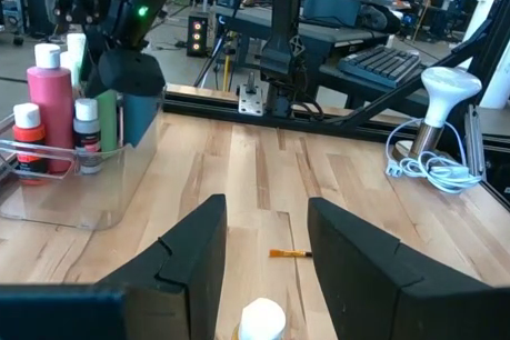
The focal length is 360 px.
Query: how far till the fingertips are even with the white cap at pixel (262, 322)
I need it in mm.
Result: 70 mm.
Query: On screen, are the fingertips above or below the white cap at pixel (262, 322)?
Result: Above.
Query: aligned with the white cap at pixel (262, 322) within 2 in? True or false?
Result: False.
